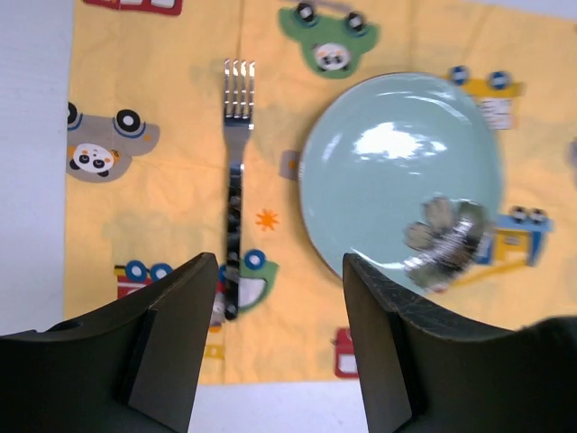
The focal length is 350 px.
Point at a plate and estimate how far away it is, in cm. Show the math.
Location: (403, 142)
Edges: (320, 254), (474, 101)
Size in the image = √((474 − 320)² + (254 − 101)²) = 217 px
True size ≈ 19.9 cm
Distance from the camera = focal length × true size ÷ size in the image = 350 × 19.9 ÷ 217 = 32.1 cm
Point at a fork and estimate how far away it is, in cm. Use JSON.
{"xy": [239, 101], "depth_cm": 29.1}
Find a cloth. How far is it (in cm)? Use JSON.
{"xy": [147, 167], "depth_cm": 28.2}
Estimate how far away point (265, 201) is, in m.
0.302
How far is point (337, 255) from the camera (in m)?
0.306
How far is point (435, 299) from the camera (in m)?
0.343
